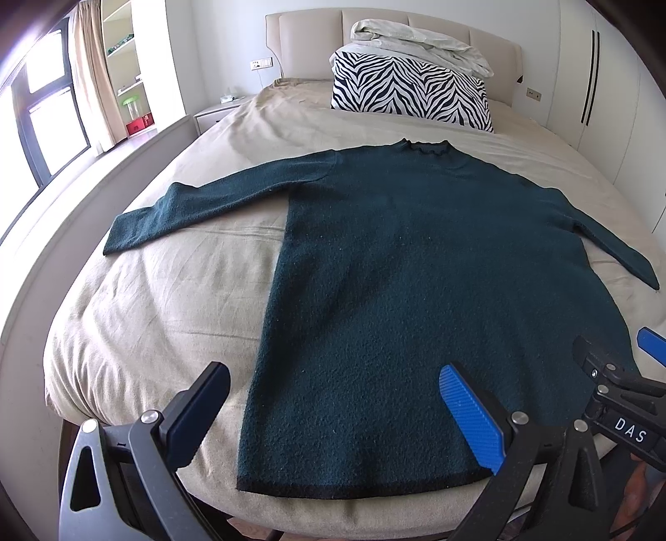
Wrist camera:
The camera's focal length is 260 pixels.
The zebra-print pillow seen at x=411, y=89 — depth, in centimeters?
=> 64.7 cm
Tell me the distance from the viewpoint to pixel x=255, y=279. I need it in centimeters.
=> 25.2 cm
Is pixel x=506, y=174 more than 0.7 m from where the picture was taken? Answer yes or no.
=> no
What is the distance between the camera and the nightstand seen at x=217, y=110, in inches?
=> 50.8 in
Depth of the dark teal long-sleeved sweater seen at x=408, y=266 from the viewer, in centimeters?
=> 25.7 cm
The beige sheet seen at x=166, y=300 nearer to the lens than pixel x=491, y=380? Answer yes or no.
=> no
